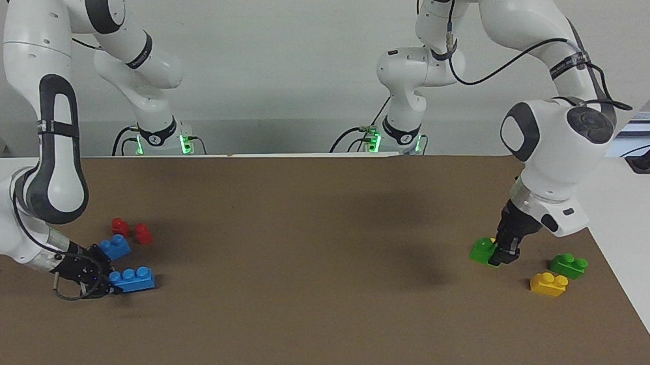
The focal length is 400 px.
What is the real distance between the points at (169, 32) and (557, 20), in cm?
131.5
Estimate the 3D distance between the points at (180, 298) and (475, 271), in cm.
73.8
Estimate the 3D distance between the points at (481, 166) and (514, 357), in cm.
60.1
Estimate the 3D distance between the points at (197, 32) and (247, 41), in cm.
19.6
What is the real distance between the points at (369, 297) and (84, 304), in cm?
67.9
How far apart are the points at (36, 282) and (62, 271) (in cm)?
22.6
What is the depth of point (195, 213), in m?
1.11
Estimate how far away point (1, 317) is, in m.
0.92
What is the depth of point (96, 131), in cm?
191.5
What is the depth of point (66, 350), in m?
0.88
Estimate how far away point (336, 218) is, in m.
1.11
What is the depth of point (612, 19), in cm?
158.7
